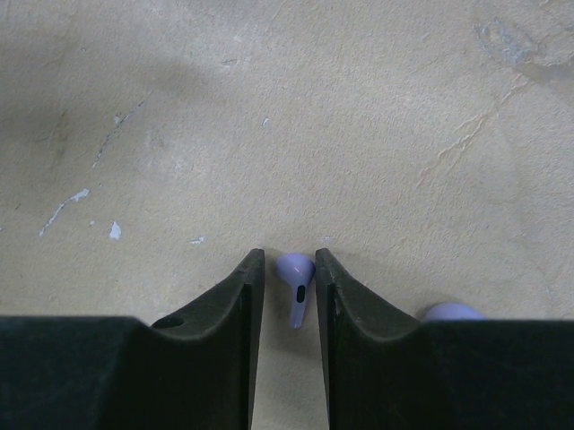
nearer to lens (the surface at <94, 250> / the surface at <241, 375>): The surface at <241, 375>
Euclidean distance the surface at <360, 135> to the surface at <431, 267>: 6.5 centimeters
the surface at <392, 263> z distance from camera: 15.3 centimeters
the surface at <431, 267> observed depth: 15.2 centimeters
